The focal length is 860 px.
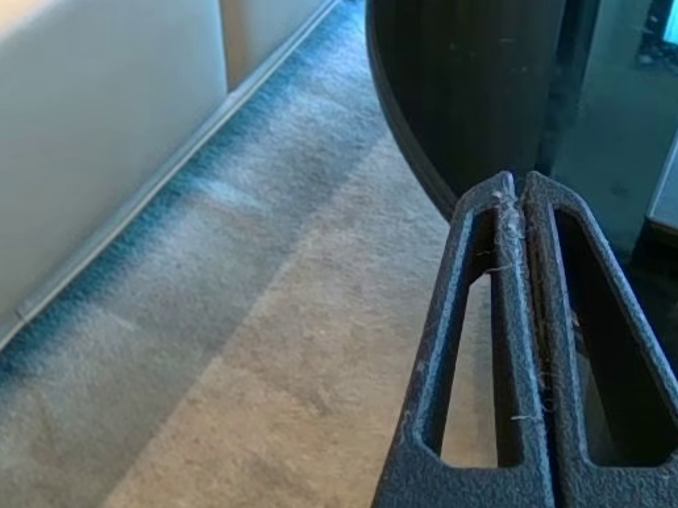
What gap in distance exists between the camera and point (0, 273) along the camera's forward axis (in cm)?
81.4

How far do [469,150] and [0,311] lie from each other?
19.52 inches

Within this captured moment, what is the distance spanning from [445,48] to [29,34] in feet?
1.137

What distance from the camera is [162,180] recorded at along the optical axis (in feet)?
3.344

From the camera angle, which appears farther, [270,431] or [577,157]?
[270,431]

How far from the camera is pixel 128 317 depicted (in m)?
1.036

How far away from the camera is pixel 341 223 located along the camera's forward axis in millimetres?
1118

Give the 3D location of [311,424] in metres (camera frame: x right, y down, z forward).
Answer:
(-0.027, 0.182, 0.927)

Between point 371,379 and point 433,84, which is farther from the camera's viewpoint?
point 371,379

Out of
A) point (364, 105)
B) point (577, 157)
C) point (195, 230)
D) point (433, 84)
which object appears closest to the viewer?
point (577, 157)

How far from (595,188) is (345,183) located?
0.659 m

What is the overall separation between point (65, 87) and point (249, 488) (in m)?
0.422

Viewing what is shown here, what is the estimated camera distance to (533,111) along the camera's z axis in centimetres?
58.1

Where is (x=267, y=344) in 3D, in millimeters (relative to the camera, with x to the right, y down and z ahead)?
(-78, 104, 1003)

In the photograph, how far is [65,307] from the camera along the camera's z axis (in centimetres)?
105.5

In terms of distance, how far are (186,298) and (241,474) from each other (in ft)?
0.818

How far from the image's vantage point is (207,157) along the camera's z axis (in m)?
1.219

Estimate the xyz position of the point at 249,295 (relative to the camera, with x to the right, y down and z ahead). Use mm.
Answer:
(-104, 51, 1053)

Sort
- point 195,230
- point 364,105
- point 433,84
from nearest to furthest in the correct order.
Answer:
point 433,84, point 195,230, point 364,105

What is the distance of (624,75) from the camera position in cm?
60.7

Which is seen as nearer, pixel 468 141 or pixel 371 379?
pixel 468 141

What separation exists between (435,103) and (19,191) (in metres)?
0.404

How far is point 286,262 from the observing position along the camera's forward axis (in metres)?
1.081
